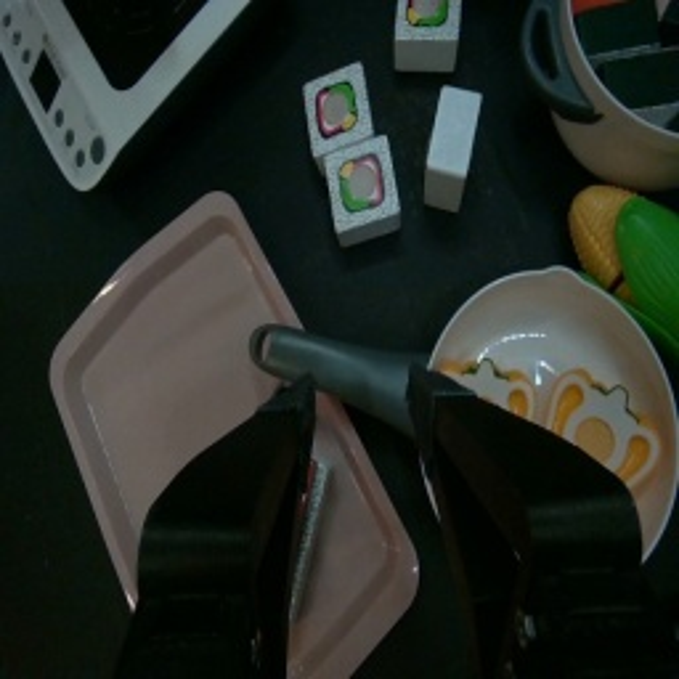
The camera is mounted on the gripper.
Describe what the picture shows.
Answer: A dark gripper reaches over a black surface holding a pink tray, a pan with orange and white pieces in it, a pot, a corn toy, some small white blocks and part of a white stove.
Which lies at the greater depth: the surface at (186, 181) or the surface at (465, 147)?
Answer: The surface at (186, 181)
Let me know the depth of the pink tray at pixel (189, 401).
Answer: 25.8cm
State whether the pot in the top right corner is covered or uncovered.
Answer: Uncovered, with items inside.
Can you tell if the surface at (279, 70) is more than 61cm away from the camera? Reply YES or NO.
Answer: NO
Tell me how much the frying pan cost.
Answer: Can't tell from the photo.
What distance is the frying pan at pixel (545, 385) from the camera at?
Answer: 20.3cm
